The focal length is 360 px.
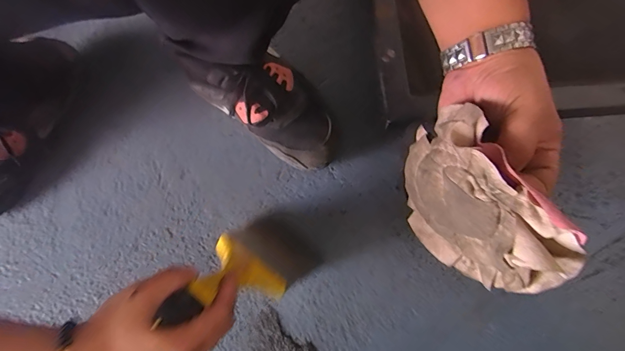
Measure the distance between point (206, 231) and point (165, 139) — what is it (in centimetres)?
15.6

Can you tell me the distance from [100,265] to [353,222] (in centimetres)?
34.7

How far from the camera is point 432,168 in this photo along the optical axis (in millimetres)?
290

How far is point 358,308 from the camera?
45.7cm

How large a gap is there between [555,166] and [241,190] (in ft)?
1.22

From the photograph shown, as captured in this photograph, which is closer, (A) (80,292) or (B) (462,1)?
(B) (462,1)

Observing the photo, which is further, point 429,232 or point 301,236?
point 301,236

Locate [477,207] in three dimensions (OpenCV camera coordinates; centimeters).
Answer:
(11.7, 2.3, 25.6)

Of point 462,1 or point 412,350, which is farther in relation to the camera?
point 412,350

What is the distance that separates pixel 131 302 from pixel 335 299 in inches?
9.92

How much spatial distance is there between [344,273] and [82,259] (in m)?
0.36

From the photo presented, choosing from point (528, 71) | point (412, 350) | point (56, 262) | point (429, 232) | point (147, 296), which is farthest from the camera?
point (56, 262)

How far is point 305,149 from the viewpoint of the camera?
469 millimetres

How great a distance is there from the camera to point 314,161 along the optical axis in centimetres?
47.2

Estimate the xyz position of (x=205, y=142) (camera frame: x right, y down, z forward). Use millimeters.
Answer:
(-159, -49, 537)

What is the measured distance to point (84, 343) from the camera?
0.891 feet

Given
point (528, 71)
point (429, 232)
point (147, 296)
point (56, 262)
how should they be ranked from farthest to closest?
point (56, 262) > point (429, 232) > point (147, 296) > point (528, 71)

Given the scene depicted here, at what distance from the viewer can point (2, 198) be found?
0.49 metres

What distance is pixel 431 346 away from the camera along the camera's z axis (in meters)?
0.44

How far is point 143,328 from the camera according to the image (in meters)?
0.28

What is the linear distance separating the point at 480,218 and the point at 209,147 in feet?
1.29

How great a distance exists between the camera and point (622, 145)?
1.605ft

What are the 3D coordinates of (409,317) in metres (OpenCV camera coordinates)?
(0.122, 0.178, 0.452)
